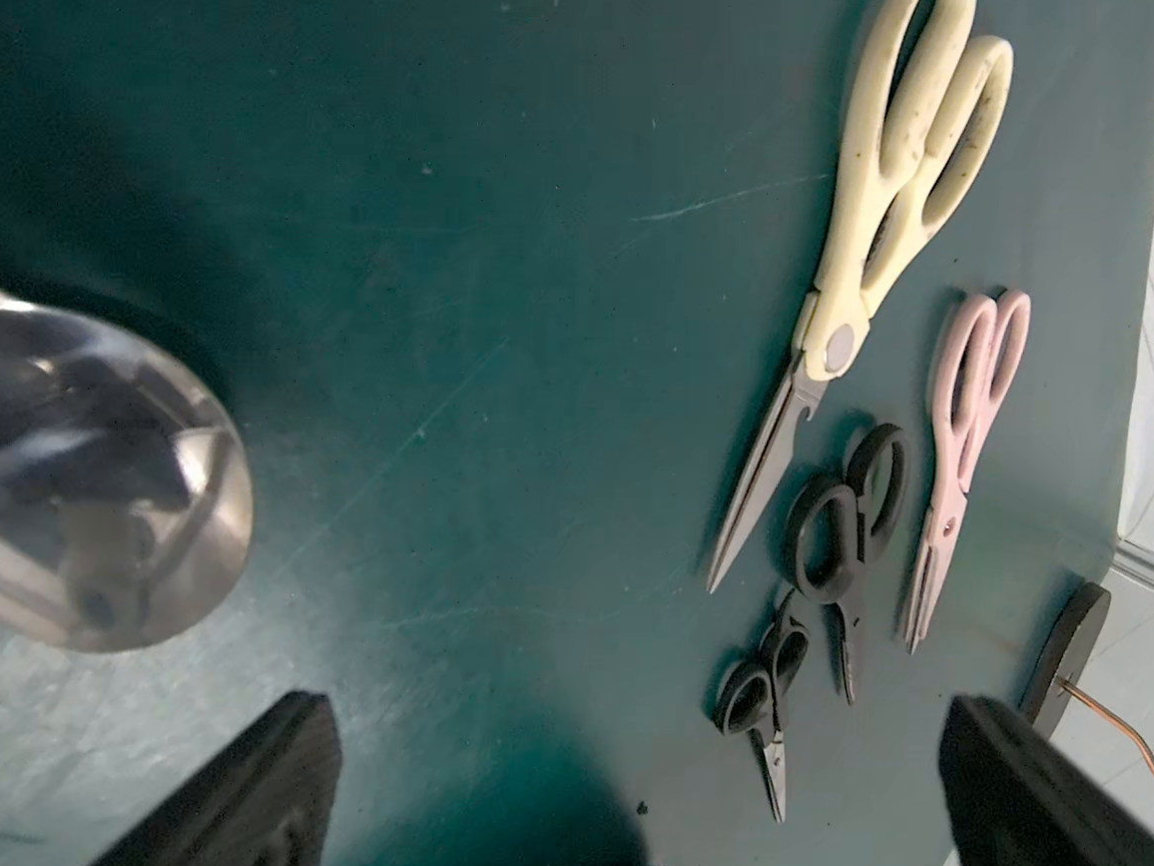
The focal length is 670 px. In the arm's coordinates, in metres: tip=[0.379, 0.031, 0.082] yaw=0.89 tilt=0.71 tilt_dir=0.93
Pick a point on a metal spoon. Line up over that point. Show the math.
Metal spoon: pixel (69, 447)
Where the gripper would land: (430, 501)
Offset right in the picture ≈ -0.051 m
Offset up in the picture ≈ 0.037 m
Picture right, in the arm's axes = (cos(yaw), sin(yaw)) = (cos(0.89), sin(0.89)) = (0.629, 0.777)
Picture up, in the arm's axes = (-sin(yaw), cos(yaw)) = (-0.777, 0.629)
Move = offset right × picture right + offset up × picture up = -0.051 × (0.629, 0.777) + 0.037 × (-0.777, 0.629) = (-0.061, -0.016) m
Target = tip + move = (0.379, 0.031) + (-0.061, -0.016) = (0.318, 0.015) m
Distance to move = √((-0.061)² + (-0.016)²) = 0.063 m
Lined up already (within 0.02 m)? 0.063 ≥ 0.02, so no
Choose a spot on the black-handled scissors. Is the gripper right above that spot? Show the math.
Black-handled scissors: pixel (835, 502)
Where the gripper would land: (430, 501)
Offset right in the picture ≈ 0.150 m
Offset up in the picture ≈ -0.069 m
Picture right, in the arm's axes = (cos(yaw), sin(yaw)) = (cos(0.89), sin(0.89)) = (0.629, 0.777)
Picture up, in the arm's axes = (-sin(yaw), cos(yaw)) = (-0.777, 0.629)
Move = offset right × picture right + offset up × picture up = 0.150 × (0.629, 0.777) + (-0.069) × (-0.777, 0.629) = (0.148, 0.073) m
Target = tip + move = (0.379, 0.031) + (0.148, 0.073) = (0.527, 0.104) m
Distance to move = √(0.148² + 0.073²) = 0.165 m
Lined up (within 0.02 m)? 0.165 ≥ 0.02, so no
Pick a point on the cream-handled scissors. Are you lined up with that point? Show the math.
Cream-handled scissors: pixel (914, 144)
Where the gripper would land: (430, 501)
Offset right in the picture ≈ 0.156 m
Offset up in the picture ≈ 0.055 m
Picture right, in the arm's axes = (cos(yaw), sin(yaw)) = (cos(0.89), sin(0.89)) = (0.629, 0.777)
Picture up, in the arm's axes = (-sin(yaw), cos(yaw)) = (-0.777, 0.629)
Move = offset right × picture right + offset up × picture up = 0.156 × (0.629, 0.777) + 0.055 × (-0.777, 0.629) = (0.055, 0.156) m
Target = tip + move = (0.379, 0.031) + (0.055, 0.156) = (0.434, 0.187) m
Distance to move = √(0.055² + 0.156²) = 0.165 m
Lined up (within 0.02 m)? 0.165 ≥ 0.02, so no
